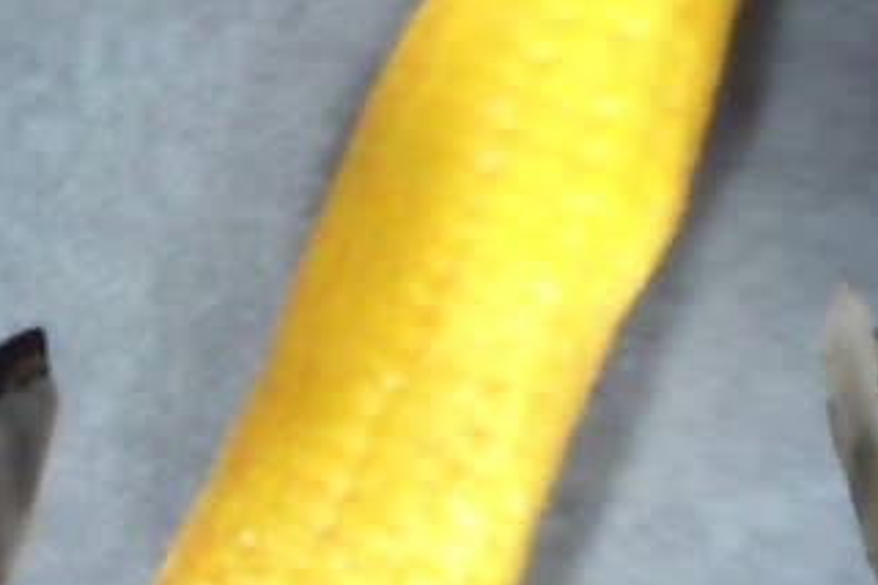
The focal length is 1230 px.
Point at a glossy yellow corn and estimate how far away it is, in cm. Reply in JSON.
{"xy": [341, 569], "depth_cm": 13.6}
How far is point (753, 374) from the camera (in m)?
0.16
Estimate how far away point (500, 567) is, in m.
0.14
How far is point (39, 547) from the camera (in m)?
0.18
